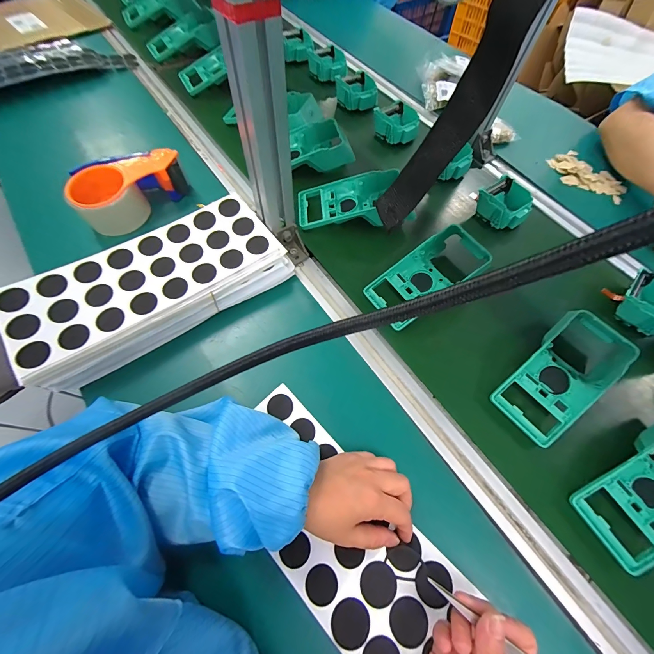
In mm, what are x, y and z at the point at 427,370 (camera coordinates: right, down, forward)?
(136, 59, 391)

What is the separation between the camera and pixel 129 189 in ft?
1.38

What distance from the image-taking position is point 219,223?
0.39 metres

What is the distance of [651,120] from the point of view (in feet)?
1.71

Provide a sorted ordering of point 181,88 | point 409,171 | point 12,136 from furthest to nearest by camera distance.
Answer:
point 181,88 → point 12,136 → point 409,171

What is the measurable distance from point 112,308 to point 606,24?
1.90 metres

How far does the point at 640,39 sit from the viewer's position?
108.2 centimetres

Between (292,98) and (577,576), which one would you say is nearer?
(577,576)

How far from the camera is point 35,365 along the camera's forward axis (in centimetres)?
29.1

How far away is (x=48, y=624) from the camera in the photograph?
0.12 m

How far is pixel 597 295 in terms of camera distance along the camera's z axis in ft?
1.52

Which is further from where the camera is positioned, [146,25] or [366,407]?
[146,25]

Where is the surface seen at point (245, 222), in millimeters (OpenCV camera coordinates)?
(-109, -140, 389)

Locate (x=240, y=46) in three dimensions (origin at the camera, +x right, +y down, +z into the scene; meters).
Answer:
(-0.070, -0.229, 0.237)

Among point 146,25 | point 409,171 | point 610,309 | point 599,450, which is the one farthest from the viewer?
point 146,25

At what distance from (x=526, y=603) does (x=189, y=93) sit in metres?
0.95

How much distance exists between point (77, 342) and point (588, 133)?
104.2 cm

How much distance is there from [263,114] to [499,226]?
41.6cm

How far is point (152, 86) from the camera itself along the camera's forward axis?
0.62 metres

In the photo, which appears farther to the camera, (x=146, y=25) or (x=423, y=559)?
(x=146, y=25)

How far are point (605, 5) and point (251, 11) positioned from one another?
1812mm

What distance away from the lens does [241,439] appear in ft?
0.87

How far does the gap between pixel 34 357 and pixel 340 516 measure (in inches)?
13.24
